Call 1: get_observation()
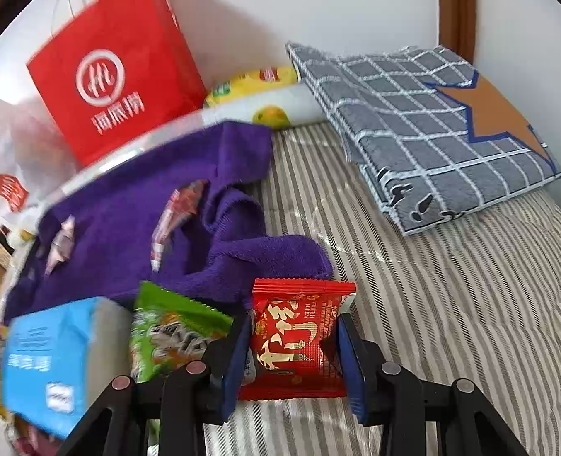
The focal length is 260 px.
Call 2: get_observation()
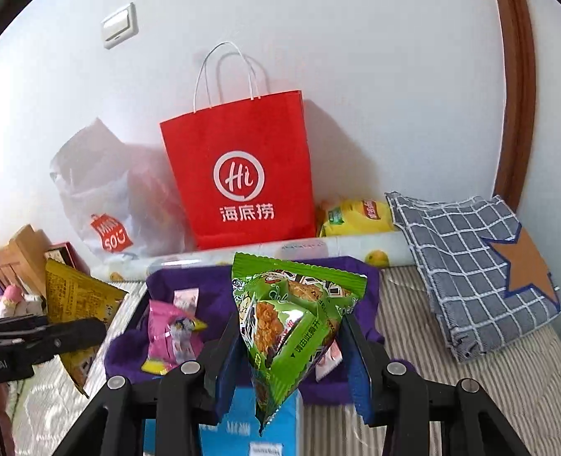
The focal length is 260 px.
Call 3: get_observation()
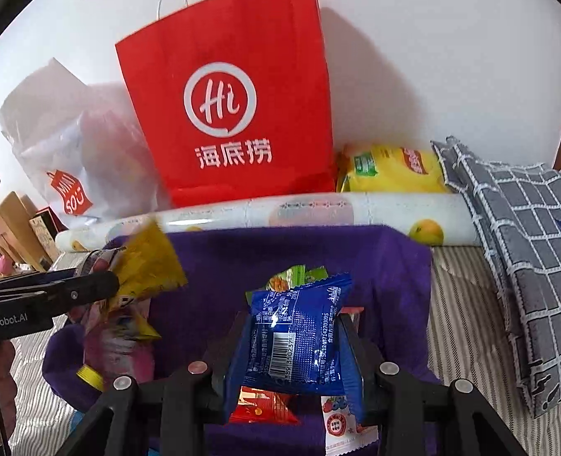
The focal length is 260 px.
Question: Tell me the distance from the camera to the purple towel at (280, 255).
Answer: About 9.8 in

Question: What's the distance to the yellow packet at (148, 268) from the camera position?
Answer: About 7.6 in

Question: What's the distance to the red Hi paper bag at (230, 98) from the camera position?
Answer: About 9.2 in

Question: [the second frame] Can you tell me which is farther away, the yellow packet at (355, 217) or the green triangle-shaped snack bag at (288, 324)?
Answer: The yellow packet

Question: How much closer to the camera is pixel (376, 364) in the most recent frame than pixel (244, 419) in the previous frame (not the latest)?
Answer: 3.6 in

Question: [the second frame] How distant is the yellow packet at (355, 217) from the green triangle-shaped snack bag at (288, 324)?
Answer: About 15.5 in

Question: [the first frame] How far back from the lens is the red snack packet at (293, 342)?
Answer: About 3.8 in

